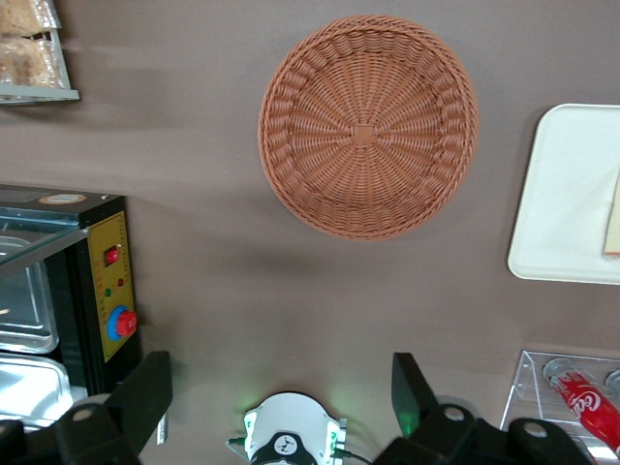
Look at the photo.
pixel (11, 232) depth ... 515 mm
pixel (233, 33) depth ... 528 mm
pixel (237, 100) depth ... 557 mm
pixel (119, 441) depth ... 89 mm
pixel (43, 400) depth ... 634 mm
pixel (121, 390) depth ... 117 mm
